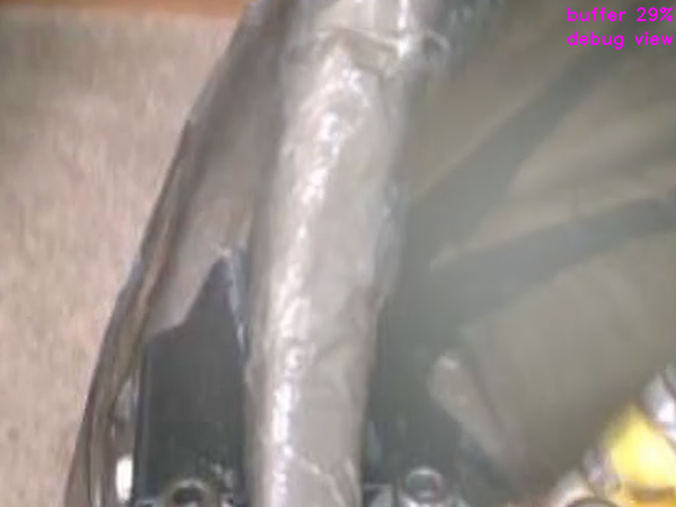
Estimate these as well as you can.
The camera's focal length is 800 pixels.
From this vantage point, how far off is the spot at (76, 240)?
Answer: around 26.9 inches
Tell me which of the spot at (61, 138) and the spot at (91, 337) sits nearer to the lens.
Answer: the spot at (91, 337)
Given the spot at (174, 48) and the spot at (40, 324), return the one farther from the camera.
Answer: the spot at (174, 48)
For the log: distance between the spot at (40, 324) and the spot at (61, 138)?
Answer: around 6.8 inches
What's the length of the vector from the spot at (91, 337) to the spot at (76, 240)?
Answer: around 3.3 inches
